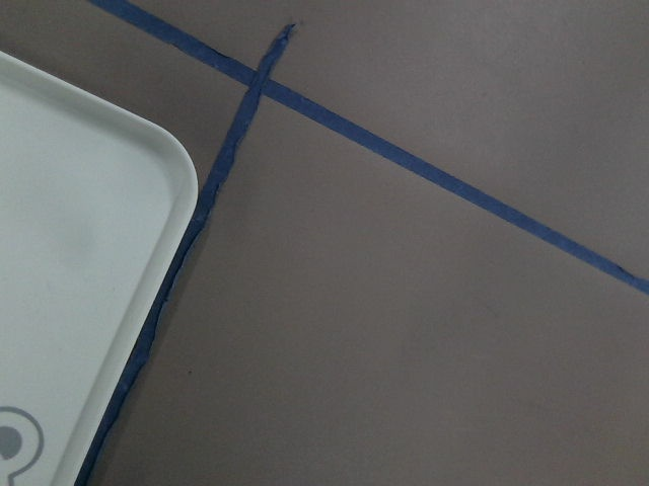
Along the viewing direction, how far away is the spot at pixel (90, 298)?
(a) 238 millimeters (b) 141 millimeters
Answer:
a
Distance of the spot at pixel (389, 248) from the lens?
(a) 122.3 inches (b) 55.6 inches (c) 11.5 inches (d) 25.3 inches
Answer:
c
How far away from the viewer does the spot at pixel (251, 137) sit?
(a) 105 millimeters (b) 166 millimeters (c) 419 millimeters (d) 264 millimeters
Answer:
d
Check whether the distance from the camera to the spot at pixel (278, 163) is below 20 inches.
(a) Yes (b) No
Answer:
a
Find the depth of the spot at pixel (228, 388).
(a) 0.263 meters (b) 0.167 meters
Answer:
a
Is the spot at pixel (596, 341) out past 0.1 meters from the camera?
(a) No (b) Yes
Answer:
b
